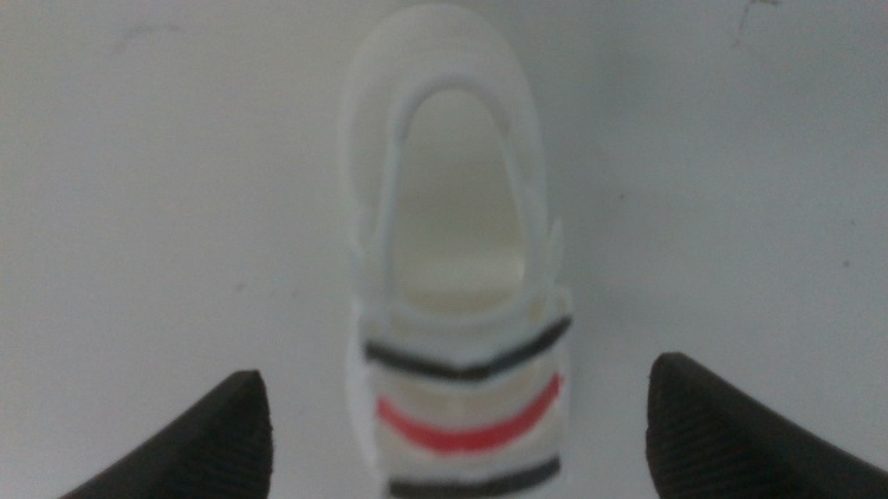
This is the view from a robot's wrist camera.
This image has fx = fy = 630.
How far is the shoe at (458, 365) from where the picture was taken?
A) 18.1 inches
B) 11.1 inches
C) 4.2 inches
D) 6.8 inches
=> D
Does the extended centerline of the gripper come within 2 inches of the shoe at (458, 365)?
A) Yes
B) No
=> A
